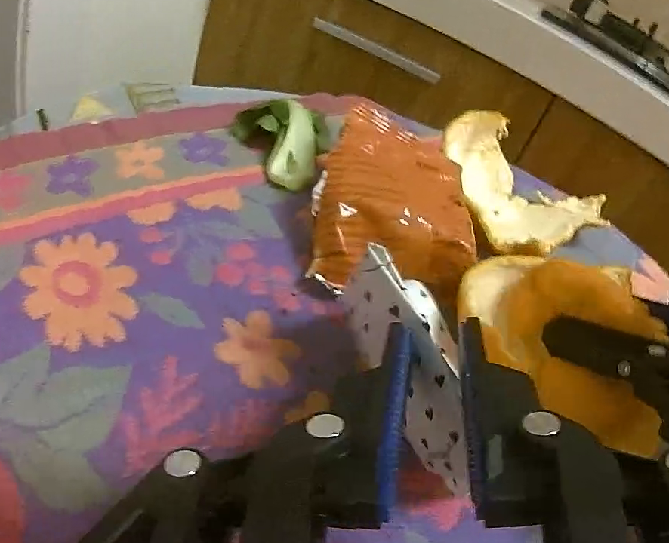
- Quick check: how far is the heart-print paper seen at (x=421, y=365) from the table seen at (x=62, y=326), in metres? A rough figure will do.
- I get 0.13 metres.
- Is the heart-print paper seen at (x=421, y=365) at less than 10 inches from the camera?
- yes
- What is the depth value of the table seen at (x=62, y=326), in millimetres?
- Somewhere near 152 millimetres.
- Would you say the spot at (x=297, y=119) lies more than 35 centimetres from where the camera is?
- no
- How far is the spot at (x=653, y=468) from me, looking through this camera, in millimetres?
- The spot at (x=653, y=468) sits about 62 millimetres away.
